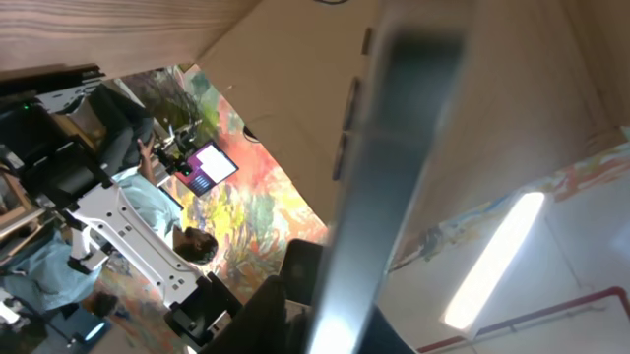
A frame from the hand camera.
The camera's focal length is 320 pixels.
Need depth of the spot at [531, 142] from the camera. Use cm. 78.9 centimeters
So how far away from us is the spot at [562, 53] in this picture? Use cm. 69.1 centimeters
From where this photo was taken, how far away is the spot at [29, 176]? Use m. 0.396 meters
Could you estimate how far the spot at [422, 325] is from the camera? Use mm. 2460 millimeters
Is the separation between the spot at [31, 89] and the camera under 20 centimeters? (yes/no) no
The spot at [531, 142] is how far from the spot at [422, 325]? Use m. 2.100 meters
